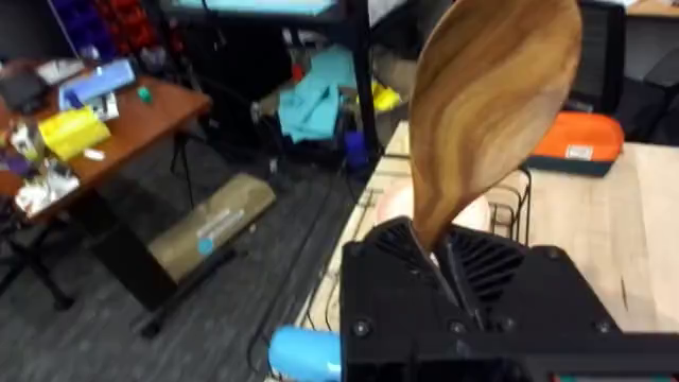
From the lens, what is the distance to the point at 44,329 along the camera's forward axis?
5.288 feet

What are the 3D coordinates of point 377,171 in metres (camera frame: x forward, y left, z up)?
(0.775, -0.082, 0.047)

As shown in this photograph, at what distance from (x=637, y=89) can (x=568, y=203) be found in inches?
49.51

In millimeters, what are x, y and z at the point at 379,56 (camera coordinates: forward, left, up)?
(1890, -210, 675)

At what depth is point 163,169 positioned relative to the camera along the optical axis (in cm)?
241.1

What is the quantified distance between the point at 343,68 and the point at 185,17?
0.763 metres

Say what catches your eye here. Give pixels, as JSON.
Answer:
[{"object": "brown wooden spoon", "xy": [488, 101]}]

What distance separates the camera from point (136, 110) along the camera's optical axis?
1.461m

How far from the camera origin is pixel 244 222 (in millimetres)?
1840

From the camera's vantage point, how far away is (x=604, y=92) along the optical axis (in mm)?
1083

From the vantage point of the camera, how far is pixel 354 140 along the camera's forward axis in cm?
196.1

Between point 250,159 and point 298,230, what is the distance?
2.419 ft

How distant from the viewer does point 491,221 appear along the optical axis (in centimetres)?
63.6

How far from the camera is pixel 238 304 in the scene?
1532 millimetres

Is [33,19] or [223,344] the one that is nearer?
[223,344]

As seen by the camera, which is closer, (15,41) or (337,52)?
(337,52)

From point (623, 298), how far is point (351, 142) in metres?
1.542
